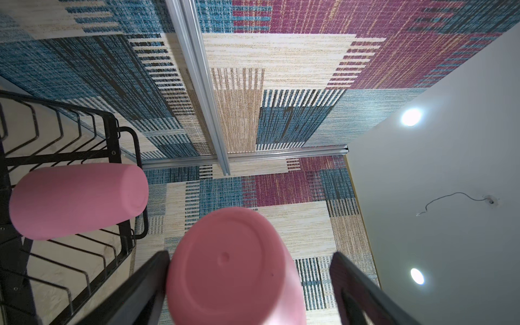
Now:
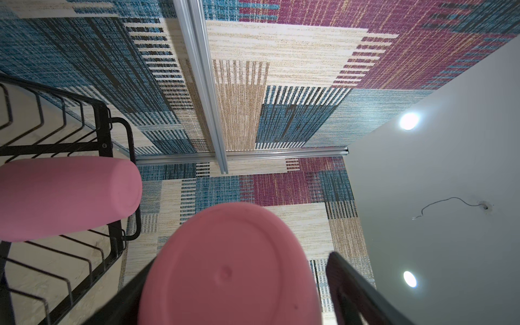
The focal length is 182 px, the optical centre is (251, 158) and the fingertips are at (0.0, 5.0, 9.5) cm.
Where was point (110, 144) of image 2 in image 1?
[118, 151]
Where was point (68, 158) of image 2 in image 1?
[82, 165]
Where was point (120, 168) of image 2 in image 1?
[129, 173]
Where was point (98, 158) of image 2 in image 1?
[108, 164]
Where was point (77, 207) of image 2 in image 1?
[92, 208]
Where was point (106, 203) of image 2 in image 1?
[117, 205]
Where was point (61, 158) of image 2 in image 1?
[75, 165]
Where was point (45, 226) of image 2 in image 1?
[65, 226]
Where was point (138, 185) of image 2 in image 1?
[145, 188]
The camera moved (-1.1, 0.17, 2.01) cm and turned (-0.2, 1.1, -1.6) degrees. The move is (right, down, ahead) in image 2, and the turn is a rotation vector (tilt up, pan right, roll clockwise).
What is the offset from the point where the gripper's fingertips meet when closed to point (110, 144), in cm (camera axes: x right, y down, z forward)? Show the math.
Same point in image 1: (118, 151)
Lens distortion: small
Corrected for the turn = (118, 151) rotated by (0.2, -1.1, 1.6) degrees = (113, 146)
Shift in x = 113 - 110 = 3 px, too small to triangulate
Estimated depth ~ 25.4 cm
Right of the camera ~ -19.7 cm
Down from the camera ~ -1.8 cm
Offset = (right, down, depth) - fingertips = (-19.7, -1.8, 25.4) - (0.0, 5.0, 9.5) = (-19.7, -6.8, 15.9) cm
Is that point where the fingertips would close? no
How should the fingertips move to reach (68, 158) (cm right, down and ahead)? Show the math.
Same point in image 1: (82, 165)
Lens distortion: small
Corrected for the turn = (82, 165) rotated by (0.2, -1.1, 1.6) degrees = (75, 160)
Shift in x = 75 - 68 = 7 px, too small to triangulate
Estimated depth ~ 18.1 cm
Right of the camera = (x - centre x) * depth / focal length = (68 - 251) * 18.1 / 182 = -18.2 cm
Down from the camera = (y - centre y) * depth / focal length = (158 - 158) * 18.1 / 182 = 0.0 cm
Offset = (right, down, depth) - fingertips = (-18.2, 0.0, 18.1) - (0.0, 5.0, 9.5) = (-18.2, -5.0, 8.6) cm
Is that point where the fingertips would close? no
